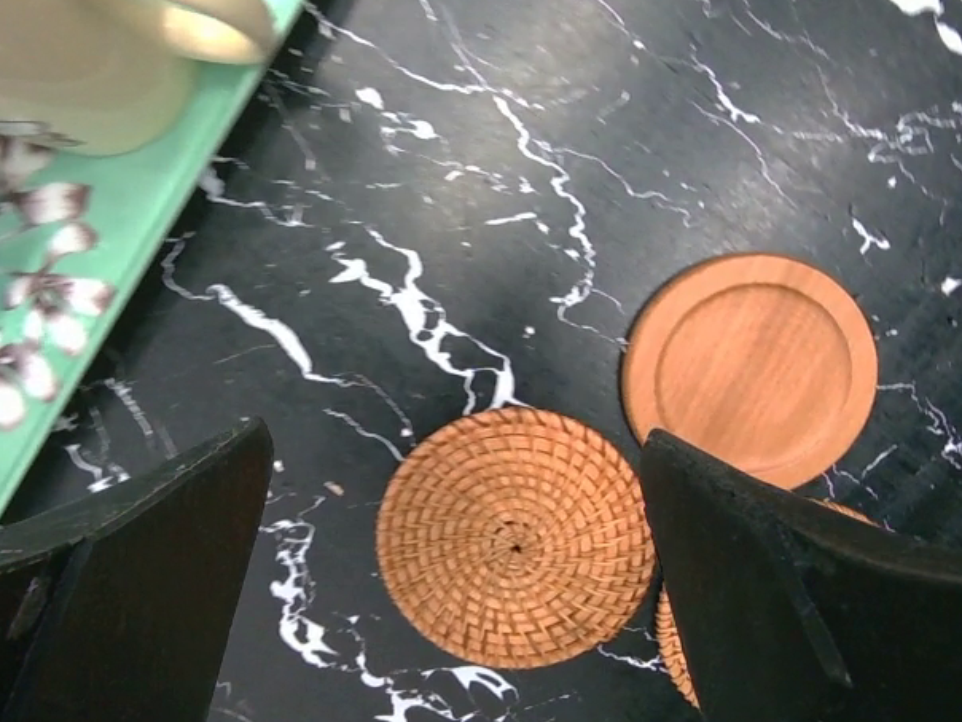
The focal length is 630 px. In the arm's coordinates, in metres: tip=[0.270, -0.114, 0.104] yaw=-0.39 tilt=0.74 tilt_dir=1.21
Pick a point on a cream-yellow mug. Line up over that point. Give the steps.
Cream-yellow mug: pixel (77, 66)
Where the gripper would land: (464, 384)
Gap right in the picture ≈ -0.102 m
Gap up in the picture ≈ 0.096 m
Picture right, in the arm's axes = (cos(yaw), sin(yaw)) = (cos(-0.39), sin(-0.39)) = (0.925, -0.380)
Picture up, in the arm's axes = (-sin(yaw), cos(yaw)) = (0.380, 0.925)
Move = gap right * picture right + gap up * picture up = -0.102 * (0.925, -0.380) + 0.096 * (0.380, 0.925) = (-0.058, 0.128) m
New position = tip + move = (0.270, -0.114) + (-0.058, 0.128) = (0.212, 0.014) m
Distance to move = sqrt((-0.058)^2 + 0.128^2) = 0.141 m
Lined up before the move (within 0.02 m)? 0.141 >= 0.02, so no
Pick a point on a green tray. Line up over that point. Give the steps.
Green tray: pixel (66, 243)
Where the gripper would land: (464, 384)
Gap right in the picture ≈ -0.150 m
Gap up in the picture ≈ 0.054 m
Picture right, in the arm's axes = (cos(yaw), sin(yaw)) = (cos(-0.39), sin(-0.39)) = (0.925, -0.380)
Picture up, in the arm's axes = (-sin(yaw), cos(yaw)) = (0.380, 0.925)
Move = gap right * picture right + gap up * picture up = -0.150 * (0.925, -0.380) + 0.054 * (0.380, 0.925) = (-0.118, 0.107) m
New position = tip + move = (0.270, -0.114) + (-0.118, 0.107) = (0.152, -0.007) m
Distance to move = sqrt((-0.118)^2 + 0.107^2) = 0.159 m
Lined up before the move (within 0.02 m)? 0.159 >= 0.02, so no
